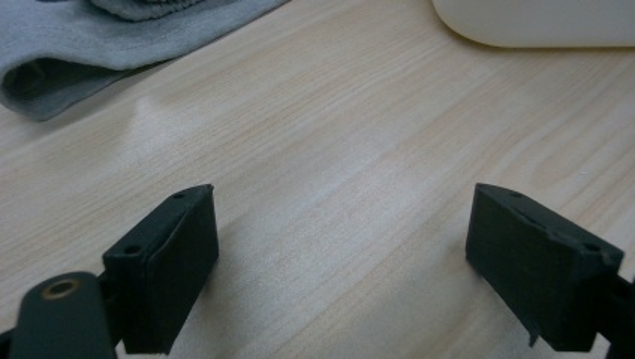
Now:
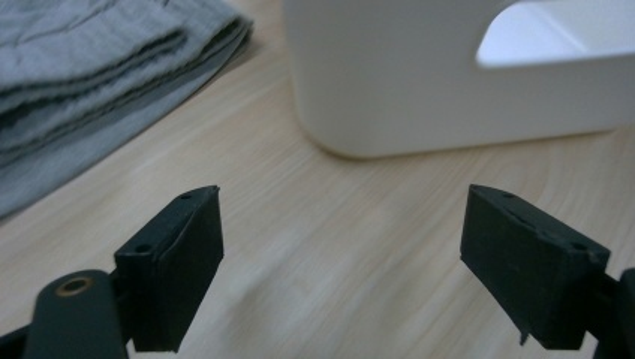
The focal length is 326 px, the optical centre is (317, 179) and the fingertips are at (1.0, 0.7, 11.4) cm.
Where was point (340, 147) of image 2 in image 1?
[476, 33]
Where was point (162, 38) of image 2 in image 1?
out of view
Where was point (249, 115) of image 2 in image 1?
[377, 5]
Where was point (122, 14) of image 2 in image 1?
out of view
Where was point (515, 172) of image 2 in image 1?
out of view
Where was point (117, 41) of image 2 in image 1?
out of view
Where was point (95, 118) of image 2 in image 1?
out of view
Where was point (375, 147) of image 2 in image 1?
[516, 36]
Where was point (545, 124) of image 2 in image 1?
out of view
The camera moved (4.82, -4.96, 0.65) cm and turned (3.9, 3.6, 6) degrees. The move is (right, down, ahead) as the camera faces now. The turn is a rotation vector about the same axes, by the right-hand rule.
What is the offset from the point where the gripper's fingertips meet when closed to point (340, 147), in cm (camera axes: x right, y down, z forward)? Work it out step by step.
Match in image 1: (476, 33)
Lens distortion: small
Without the rotation = (476, 33) rotated by (-3.9, -3.6, -6) degrees = (433, 48)
Parallax in y = 48 − 147 = -99 px
Pixels from centre = 48 − 179 = -131 px
Depth = (focal length × move down − pixels from centre × move ahead) / parallax = (326 × (-4.96) − (-131) × 0.65) / (-99) = (-1616.96 − (-85.15)) / (-99) = -1531.81 / (-99) = 15.5 cm
Right of the camera = (x − centre x) × depth / focal length = (340 − 317) × 15.5 / 326 = 1.1 cm
Down from the camera = (y − centre y) × depth / focal length = (147 − 179) × 15.5 / 326 = -1.5 cm
Offset = (right, down, depth) − fingertips = (1.1, -1.5, 15.5) − (1.0, 0.7, 11.4) = (0.1, -2.2, 4.1) cm
Between the fingers? no
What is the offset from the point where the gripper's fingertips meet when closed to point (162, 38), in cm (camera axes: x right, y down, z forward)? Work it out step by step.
Match in image 1: out of view, so can't triangulate
Depth ≈ 17.4 cm
Right of the camera = (x − centre x) × depth / focal length = (162 − 317) × 17.4 / 326 = -8.3 cm
Down from the camera = (y − centre y) × depth / focal length = (38 − 179) × 17.4 / 326 = -7.5 cm
Offset = (right, down, depth) − fingertips = (-8.3, -7.5, 17.4) − (1.0, 0.7, 11.4) = (-9.3, -8.2, 6.0) cm
Between the fingers? no
